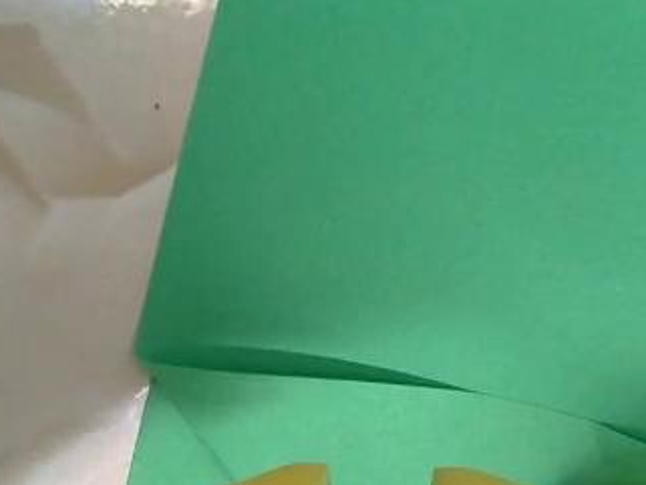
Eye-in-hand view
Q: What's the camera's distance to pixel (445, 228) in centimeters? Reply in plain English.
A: The camera is 11.8 cm from pixel (445, 228).
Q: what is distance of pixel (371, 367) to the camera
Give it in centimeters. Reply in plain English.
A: Approximately 12.1 cm.
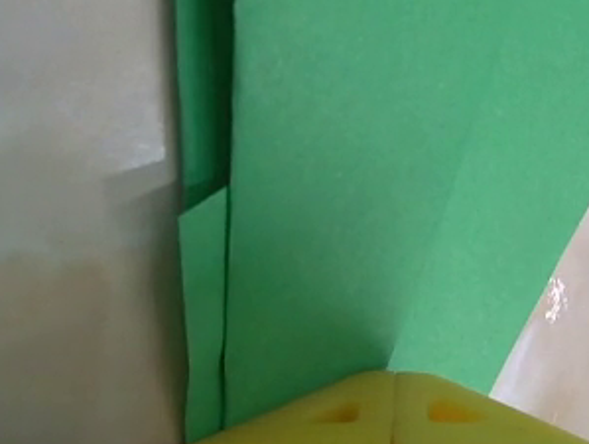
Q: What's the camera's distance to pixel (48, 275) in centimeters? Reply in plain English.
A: The camera is 5.9 cm from pixel (48, 275).
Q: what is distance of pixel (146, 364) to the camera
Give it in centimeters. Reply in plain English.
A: Approximately 6.8 cm.
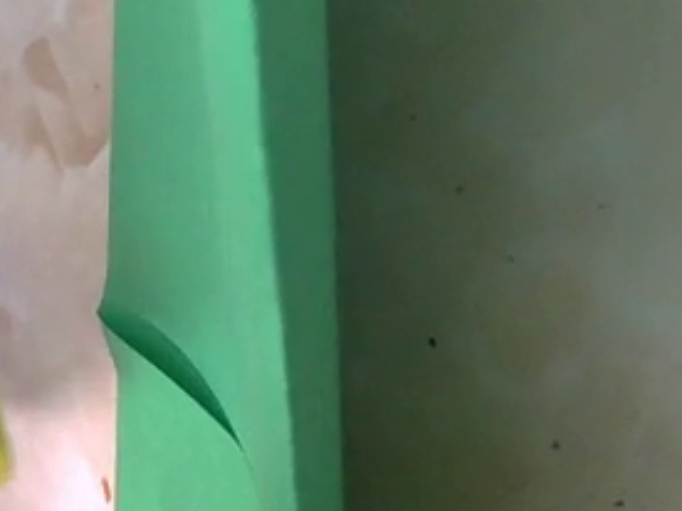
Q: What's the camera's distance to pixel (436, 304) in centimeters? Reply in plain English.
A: The camera is 9.6 cm from pixel (436, 304).
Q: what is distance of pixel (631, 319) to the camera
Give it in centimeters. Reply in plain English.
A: Approximately 8.1 cm.
